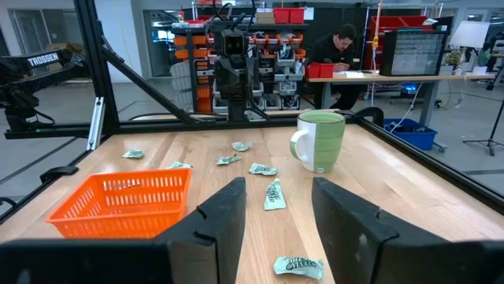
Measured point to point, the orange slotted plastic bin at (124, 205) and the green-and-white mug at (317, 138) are 34 centimetres apart.
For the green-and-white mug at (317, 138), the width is 9 centimetres.
